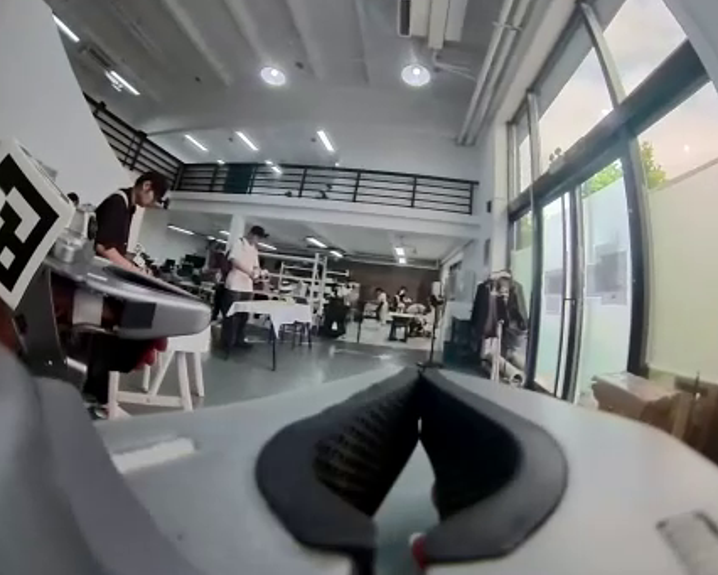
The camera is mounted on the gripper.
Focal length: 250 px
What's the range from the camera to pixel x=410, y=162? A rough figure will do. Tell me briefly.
Along the camera's viewing axis, pixel x=410, y=162 is 4.9 meters out.
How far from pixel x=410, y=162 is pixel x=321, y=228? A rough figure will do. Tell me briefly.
distance from pixel x=321, y=228 to pixel x=410, y=162 is roughly 2.4 meters
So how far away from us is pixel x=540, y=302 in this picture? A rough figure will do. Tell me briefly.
By my estimate, pixel x=540, y=302 is 2.5 meters from the camera.
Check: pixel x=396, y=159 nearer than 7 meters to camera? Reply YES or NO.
YES
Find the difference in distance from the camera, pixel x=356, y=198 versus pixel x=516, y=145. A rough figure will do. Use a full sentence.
From the viewpoint, pixel x=356, y=198 is farther than pixel x=516, y=145 by approximately 1.7 meters.
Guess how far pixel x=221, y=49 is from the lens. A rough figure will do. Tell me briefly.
The photo places pixel x=221, y=49 at a depth of 3.8 meters.
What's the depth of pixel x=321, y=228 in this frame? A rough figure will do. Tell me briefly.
The distance from the camera to pixel x=321, y=228 is 5.6 meters.
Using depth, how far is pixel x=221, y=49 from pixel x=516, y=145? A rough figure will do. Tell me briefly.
The estimated distance from pixel x=516, y=145 to pixel x=221, y=49 is 6.2 meters.
